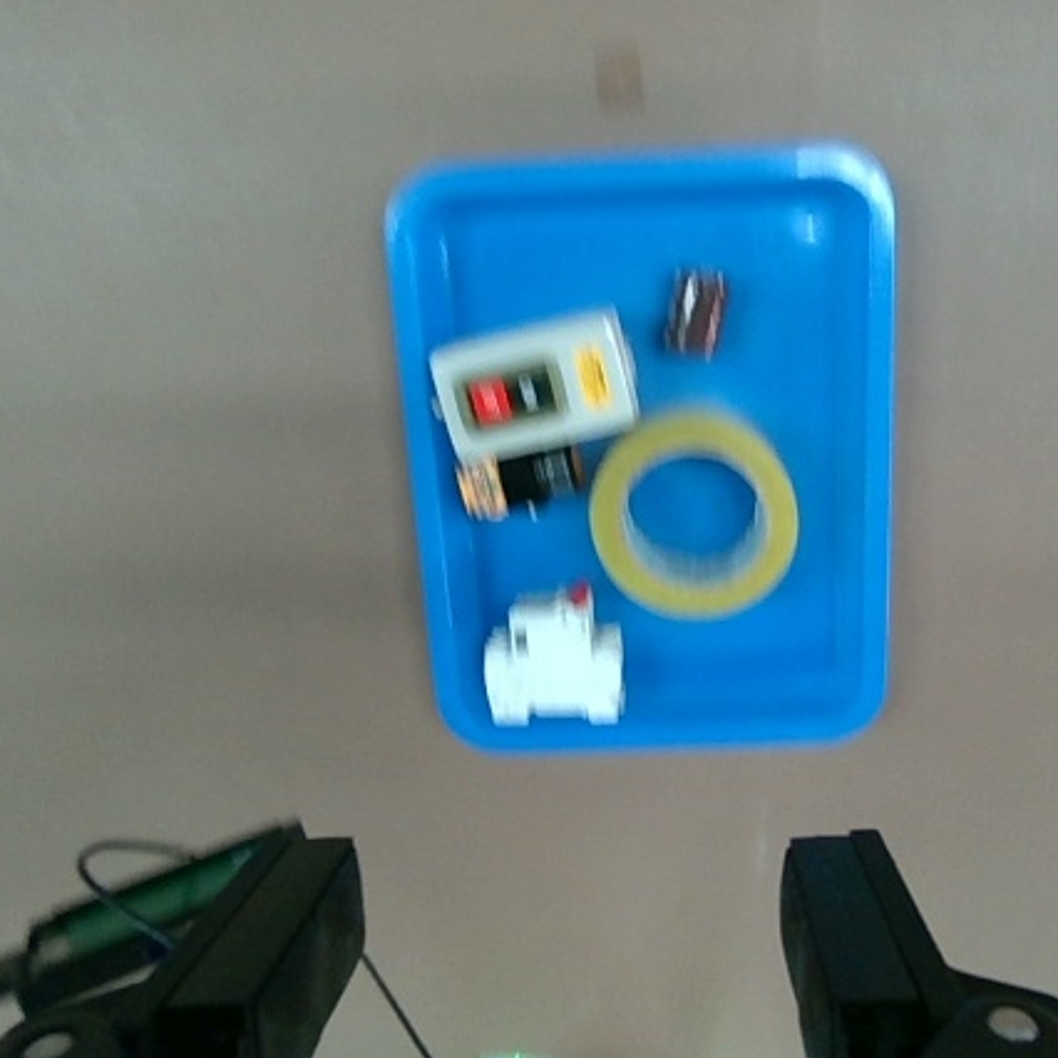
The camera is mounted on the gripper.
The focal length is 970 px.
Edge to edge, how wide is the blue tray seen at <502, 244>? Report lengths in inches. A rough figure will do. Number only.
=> 10
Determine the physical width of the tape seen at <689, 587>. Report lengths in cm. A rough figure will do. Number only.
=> 11
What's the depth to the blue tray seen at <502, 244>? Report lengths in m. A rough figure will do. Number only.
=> 0.53
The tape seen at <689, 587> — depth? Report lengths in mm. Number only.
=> 531
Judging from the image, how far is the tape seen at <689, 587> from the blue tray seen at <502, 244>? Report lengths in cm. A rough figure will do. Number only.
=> 21
